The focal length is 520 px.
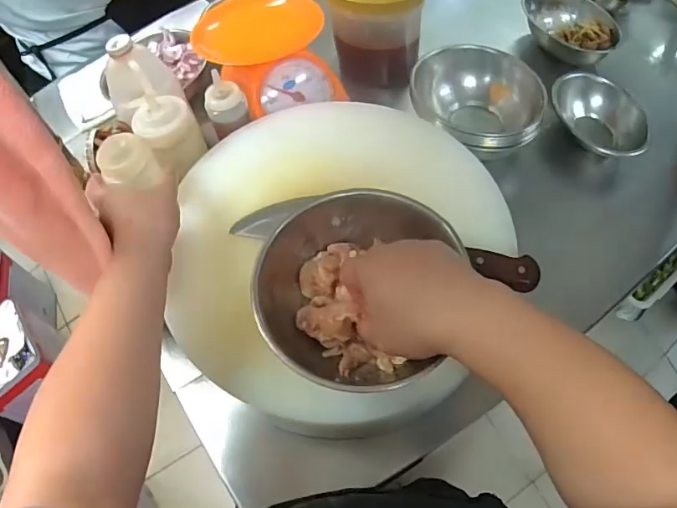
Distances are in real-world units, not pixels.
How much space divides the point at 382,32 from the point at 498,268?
0.371 m

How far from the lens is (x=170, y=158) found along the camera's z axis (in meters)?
0.513

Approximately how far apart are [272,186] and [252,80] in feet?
0.649

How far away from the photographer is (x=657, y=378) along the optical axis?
1.276 meters

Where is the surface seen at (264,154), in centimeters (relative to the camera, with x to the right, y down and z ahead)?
(-7.6, -10.8, 54.5)

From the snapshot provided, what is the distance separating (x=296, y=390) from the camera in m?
0.430

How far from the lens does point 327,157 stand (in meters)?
0.537

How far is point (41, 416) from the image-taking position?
11.39 inches

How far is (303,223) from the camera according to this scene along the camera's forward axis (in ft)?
1.513

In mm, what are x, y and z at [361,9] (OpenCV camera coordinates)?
(43, -322, 624)

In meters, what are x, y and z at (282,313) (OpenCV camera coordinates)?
(-0.047, 0.049, 0.428)

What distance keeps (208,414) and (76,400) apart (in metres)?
0.250

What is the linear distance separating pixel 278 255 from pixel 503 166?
1.350 ft

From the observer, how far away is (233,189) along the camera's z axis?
533 millimetres

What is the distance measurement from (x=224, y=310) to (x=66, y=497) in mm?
239

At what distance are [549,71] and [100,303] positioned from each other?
2.681ft

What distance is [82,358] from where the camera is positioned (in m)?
0.319

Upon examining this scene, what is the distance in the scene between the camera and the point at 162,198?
43.0 cm
